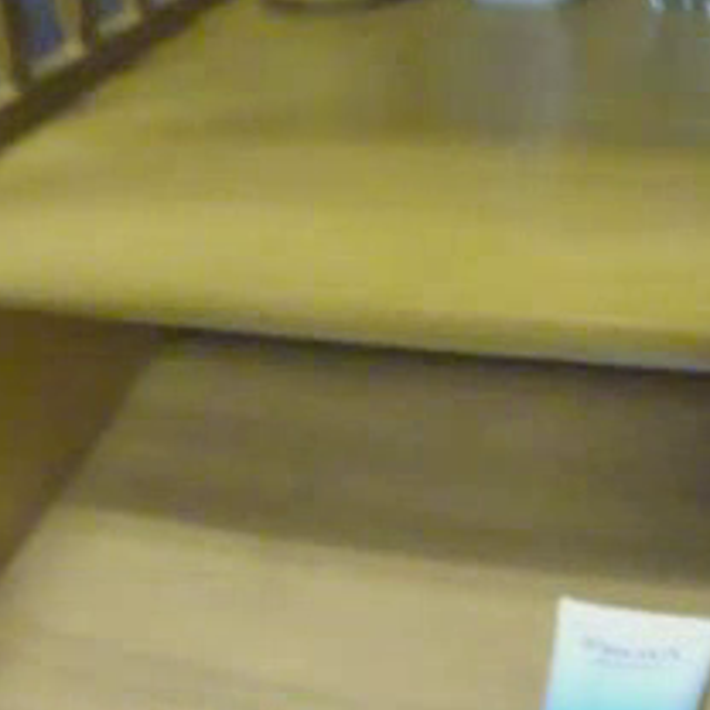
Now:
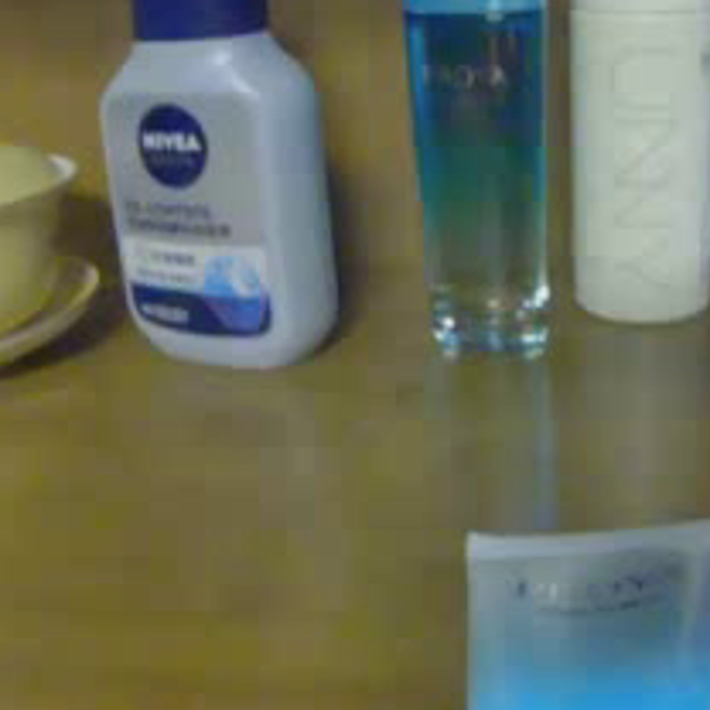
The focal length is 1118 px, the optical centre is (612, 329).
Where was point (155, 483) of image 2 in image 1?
[480, 56]
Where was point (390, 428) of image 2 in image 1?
[616, 45]
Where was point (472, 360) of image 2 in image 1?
[672, 14]
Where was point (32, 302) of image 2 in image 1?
out of view
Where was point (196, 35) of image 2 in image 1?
out of view
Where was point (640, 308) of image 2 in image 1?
out of view
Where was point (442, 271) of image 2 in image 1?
out of view
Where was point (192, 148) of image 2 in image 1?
out of view
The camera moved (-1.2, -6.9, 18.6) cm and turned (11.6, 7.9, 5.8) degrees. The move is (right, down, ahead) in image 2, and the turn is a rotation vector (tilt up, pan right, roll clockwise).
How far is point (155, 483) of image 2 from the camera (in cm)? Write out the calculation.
Match in image 1: (480, 56)
Lens distortion: too large to triangulate
Depth: about 24.4 cm
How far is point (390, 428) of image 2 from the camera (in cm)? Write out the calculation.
Match in image 1: (616, 45)
Lens distortion: too large to triangulate
Depth: about 27.3 cm
